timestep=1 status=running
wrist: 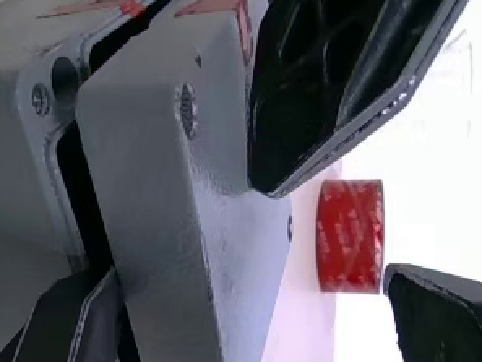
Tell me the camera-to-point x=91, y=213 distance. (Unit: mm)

96 mm

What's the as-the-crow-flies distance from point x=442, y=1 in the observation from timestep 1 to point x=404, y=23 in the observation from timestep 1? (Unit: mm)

7 mm

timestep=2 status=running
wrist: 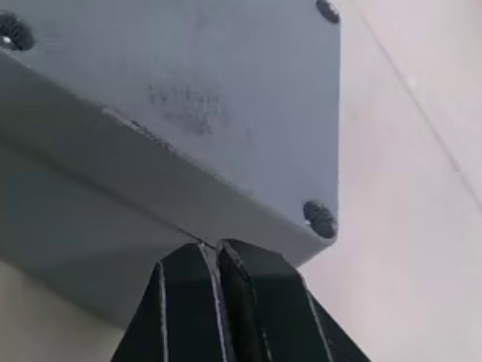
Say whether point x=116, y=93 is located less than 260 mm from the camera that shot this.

Yes

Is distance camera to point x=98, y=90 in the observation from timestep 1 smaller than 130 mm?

Yes

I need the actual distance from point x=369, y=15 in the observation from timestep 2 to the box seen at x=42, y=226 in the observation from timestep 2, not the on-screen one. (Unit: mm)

265 mm

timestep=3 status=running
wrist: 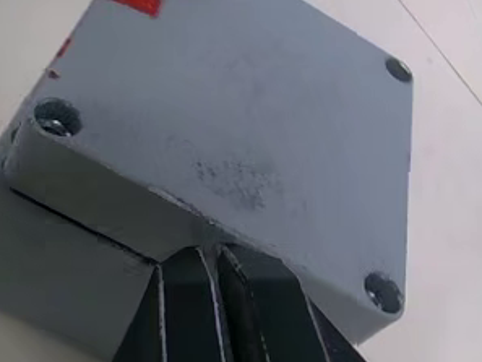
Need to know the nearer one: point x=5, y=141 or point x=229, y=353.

Point x=229, y=353

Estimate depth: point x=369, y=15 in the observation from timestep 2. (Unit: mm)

346 mm

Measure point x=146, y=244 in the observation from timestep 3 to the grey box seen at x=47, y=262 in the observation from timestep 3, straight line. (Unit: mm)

20 mm

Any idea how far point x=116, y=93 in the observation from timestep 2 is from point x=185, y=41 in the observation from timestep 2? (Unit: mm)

27 mm

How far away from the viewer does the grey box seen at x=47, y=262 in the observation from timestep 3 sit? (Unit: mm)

112 mm

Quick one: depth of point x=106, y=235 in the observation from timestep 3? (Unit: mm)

106 mm

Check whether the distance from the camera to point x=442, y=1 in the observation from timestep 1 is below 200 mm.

Yes

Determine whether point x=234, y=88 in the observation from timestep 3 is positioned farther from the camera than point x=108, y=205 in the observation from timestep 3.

Yes

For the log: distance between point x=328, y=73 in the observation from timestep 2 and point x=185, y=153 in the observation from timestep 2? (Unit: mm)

60 mm

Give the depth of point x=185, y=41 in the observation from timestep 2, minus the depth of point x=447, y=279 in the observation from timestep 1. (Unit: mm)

33 mm

